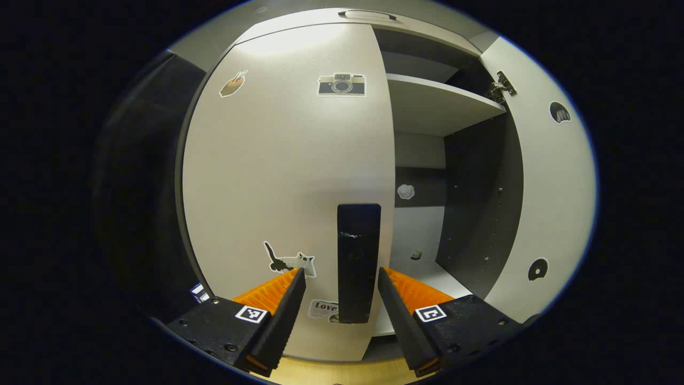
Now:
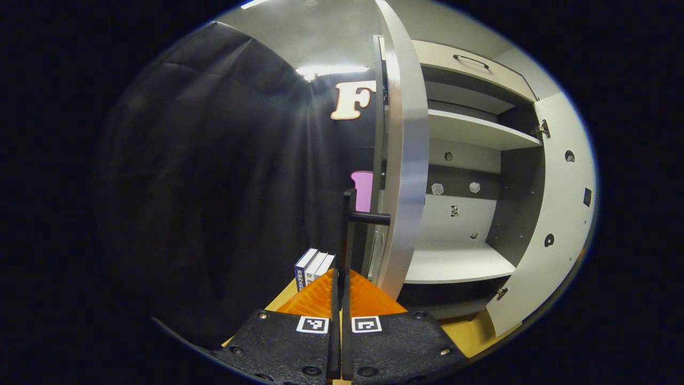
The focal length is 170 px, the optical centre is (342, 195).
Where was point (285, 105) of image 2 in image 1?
hidden
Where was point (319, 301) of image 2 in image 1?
on the gripper
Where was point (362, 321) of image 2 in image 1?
on the gripper
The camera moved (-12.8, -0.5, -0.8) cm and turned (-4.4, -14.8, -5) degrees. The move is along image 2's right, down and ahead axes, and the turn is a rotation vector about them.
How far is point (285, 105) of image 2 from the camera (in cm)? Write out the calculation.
In image 1: hidden, so can't triangulate
Depth ≈ 74.4 cm
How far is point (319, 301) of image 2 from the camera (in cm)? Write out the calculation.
In image 1: it moves with the camera, so can't triangulate
Depth ≈ 7.6 cm
